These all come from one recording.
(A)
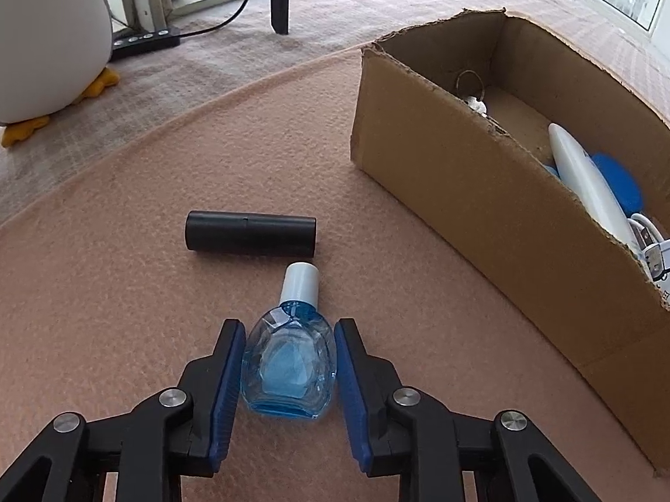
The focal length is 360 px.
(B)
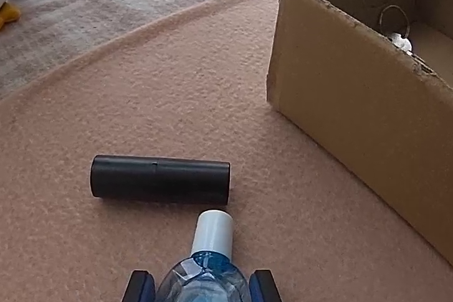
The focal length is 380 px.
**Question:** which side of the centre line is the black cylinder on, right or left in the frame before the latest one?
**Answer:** left

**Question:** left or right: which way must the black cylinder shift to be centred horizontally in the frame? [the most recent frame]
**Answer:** right

